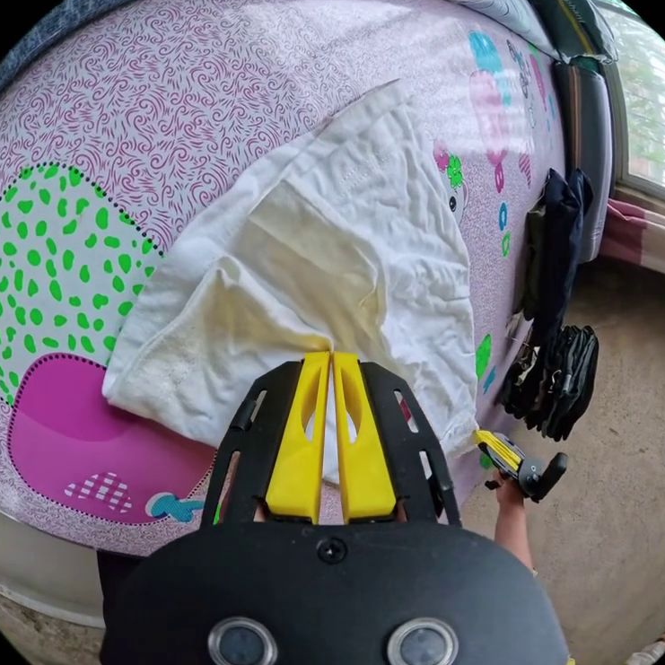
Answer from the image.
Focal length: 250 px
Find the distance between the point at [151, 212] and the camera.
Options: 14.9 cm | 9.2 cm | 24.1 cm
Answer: 9.2 cm
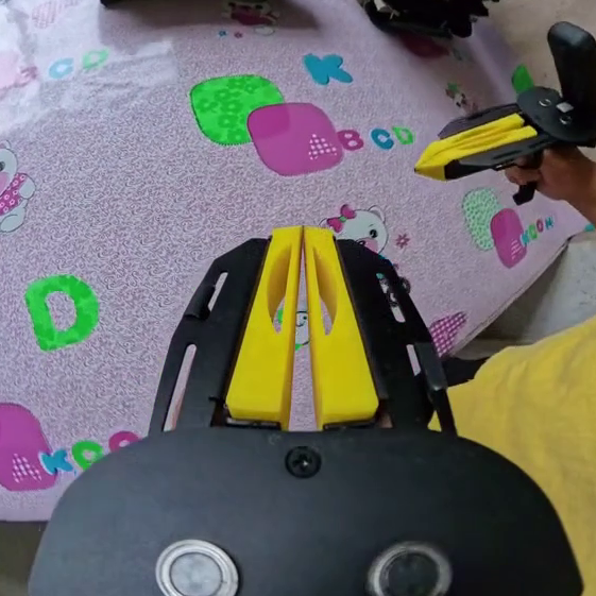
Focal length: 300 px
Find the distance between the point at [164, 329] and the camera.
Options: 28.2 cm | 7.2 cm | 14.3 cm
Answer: 28.2 cm
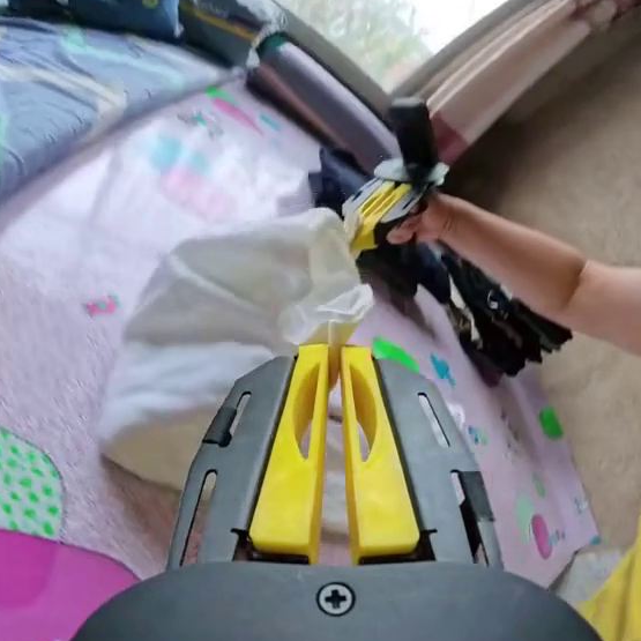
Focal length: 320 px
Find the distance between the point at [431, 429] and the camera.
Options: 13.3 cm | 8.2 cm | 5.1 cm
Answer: 8.2 cm
